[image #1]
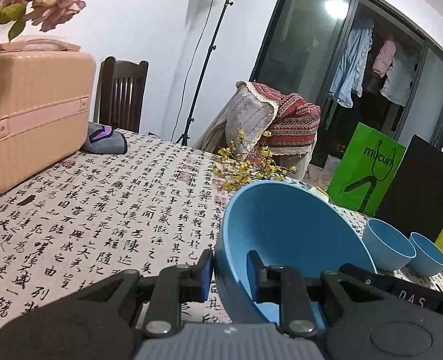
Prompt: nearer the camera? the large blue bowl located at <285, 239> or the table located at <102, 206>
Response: The large blue bowl is closer to the camera.

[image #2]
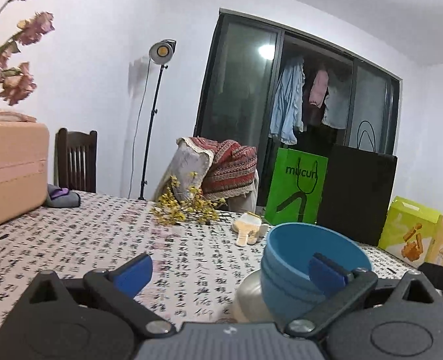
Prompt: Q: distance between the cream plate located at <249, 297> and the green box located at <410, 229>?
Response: Best guess: 63.3 cm.

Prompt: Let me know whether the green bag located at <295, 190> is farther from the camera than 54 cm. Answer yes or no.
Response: Yes

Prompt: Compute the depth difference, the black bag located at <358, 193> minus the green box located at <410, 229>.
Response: It's 17.2 cm farther away.

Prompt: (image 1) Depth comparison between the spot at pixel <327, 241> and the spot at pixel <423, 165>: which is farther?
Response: The spot at pixel <423, 165> is further away.

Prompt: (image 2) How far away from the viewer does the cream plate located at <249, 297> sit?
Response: 33.2 cm from the camera.

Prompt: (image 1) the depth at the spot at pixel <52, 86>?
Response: 34.6 cm or so.

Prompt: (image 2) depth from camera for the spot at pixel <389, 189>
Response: I'd say 71.7 cm.

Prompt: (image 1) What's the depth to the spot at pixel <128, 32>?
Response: It's about 86.5 cm away.

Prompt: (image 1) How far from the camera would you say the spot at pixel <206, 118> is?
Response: The spot at pixel <206, 118> sits about 192.1 cm away.

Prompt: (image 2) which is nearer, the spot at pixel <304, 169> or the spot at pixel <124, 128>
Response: That would be the spot at pixel <304, 169>.

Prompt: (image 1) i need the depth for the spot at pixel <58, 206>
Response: 34.3 cm.

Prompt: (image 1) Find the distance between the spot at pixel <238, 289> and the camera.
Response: Around 11.1 cm.

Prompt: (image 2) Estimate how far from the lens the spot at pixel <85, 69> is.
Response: I'd say 101.1 cm.

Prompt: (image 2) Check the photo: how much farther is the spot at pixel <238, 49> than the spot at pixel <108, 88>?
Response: The spot at pixel <238, 49> is 81.6 cm farther back.

